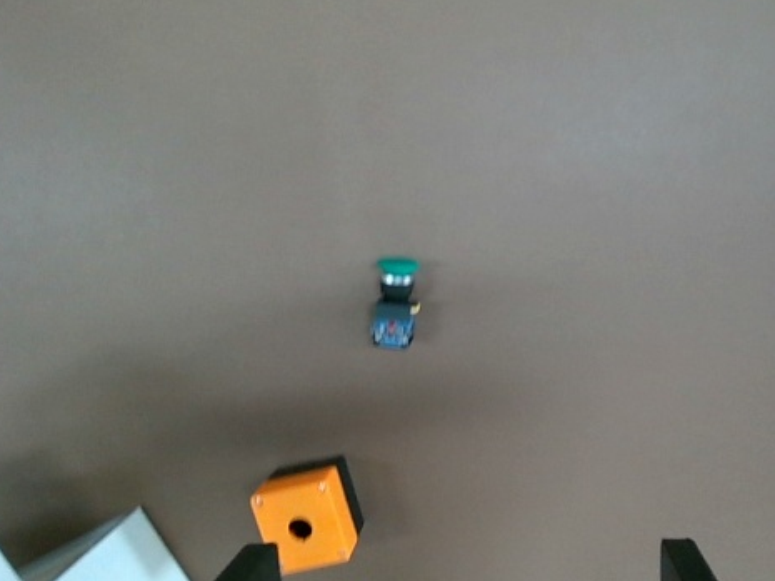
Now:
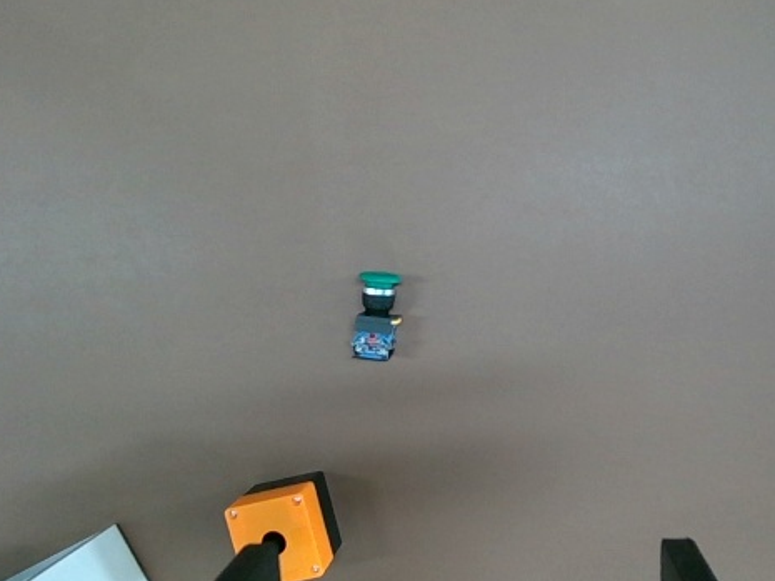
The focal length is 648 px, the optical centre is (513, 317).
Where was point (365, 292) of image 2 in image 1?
[384, 280]
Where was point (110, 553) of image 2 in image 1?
[137, 537]
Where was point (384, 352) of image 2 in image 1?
[403, 339]
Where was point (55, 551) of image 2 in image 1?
[82, 533]
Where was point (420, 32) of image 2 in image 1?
[435, 3]
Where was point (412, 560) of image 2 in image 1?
[434, 538]
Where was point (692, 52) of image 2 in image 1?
[722, 25]
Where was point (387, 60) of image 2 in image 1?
[400, 34]
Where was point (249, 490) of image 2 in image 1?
[272, 474]
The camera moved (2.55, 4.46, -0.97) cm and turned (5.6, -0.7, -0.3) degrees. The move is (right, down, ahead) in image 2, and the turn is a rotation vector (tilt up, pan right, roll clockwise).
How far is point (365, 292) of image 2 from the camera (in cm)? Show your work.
Same point in image 1: (384, 280)
Lens distortion: small
With the camera's turn undone = (384, 280) rotated by (-5.6, 0.7, 0.3) degrees = (392, 343)
Shift in y = 343 - 292 = 51 px
Pixels from centre = 343 - 317 = 26 px
Depth = (focal length * move down - pixels from centre * move ahead) / shift = (648 * 4.46 - 26 * (-0.97)) / 51 = (2890.08 - (-25.22)) / 51 = 2915.3 / 51 = 57.2 cm
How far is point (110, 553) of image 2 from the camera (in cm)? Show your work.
Same point in image 1: (137, 537)
Lens distortion: small
With the camera's turn undone = (137, 537) rotated by (-5.6, 0.7, 0.3) degrees = (132, 606)
Shift in y = 606 - 553 = 53 px
Pixels from centre = 606 - 317 = 289 px
Depth = (focal length * move down - pixels from centre * move ahead) / shift = (648 * 4.46 - 289 * (-0.97)) / 53 = (2890.08 - (-280.33)) / 53 = 3170.41 / 53 = 59.8 cm
